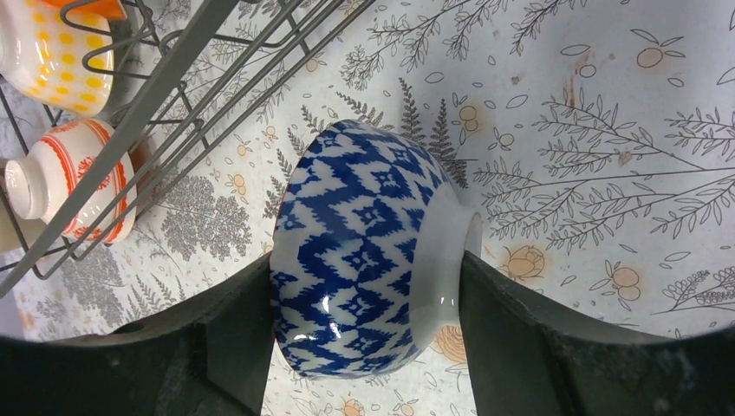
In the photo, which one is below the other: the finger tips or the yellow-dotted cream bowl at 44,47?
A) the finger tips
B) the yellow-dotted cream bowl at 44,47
A
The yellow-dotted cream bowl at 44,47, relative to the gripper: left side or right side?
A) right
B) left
B
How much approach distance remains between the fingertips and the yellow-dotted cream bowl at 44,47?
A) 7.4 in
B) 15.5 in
A
